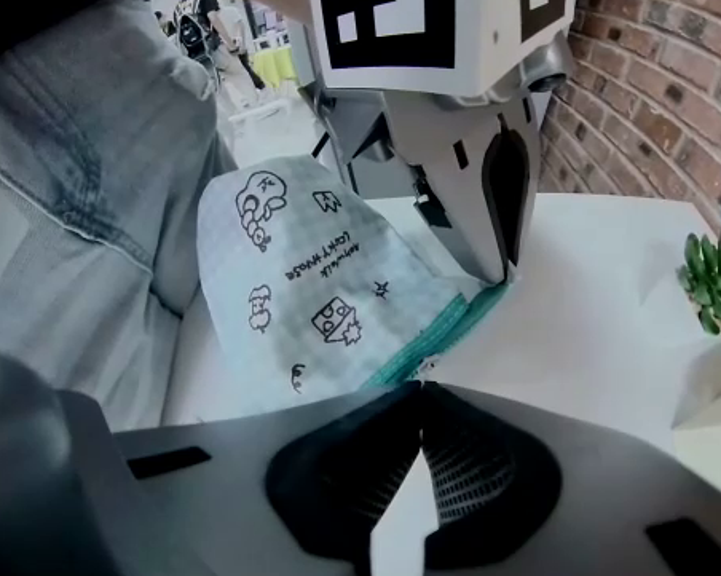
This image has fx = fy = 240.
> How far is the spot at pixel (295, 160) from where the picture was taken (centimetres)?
14.2 cm.
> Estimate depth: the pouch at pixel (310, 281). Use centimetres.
13.6 cm.
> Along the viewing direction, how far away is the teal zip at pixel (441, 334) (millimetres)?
126 mm.
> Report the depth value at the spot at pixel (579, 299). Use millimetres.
128 mm.
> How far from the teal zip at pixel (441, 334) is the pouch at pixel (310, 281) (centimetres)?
7.7 cm.
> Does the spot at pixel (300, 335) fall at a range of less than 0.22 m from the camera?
Yes.
